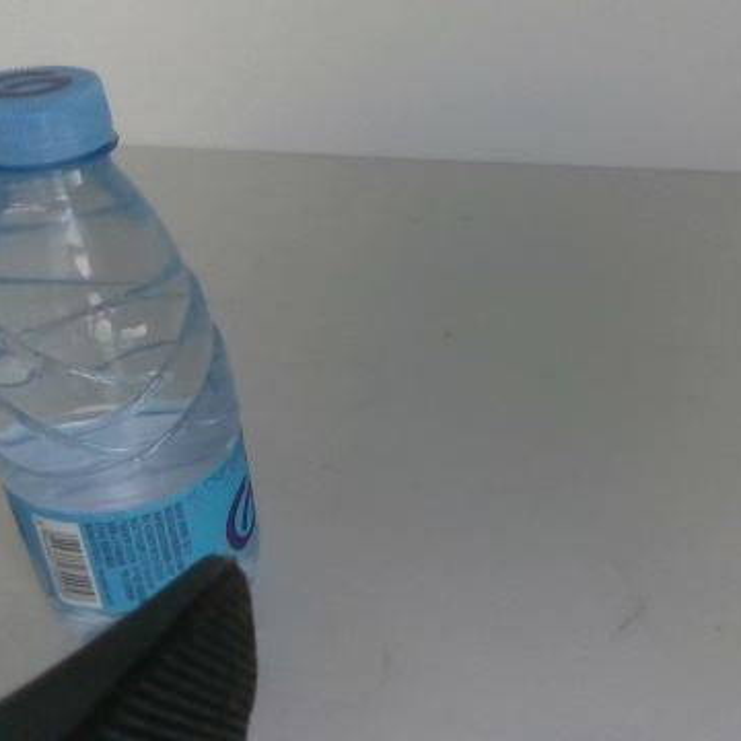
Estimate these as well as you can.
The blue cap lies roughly 15.9 cm from the fingertips.
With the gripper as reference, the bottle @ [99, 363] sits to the left.
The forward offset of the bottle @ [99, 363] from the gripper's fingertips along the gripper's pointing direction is 11.0 cm.
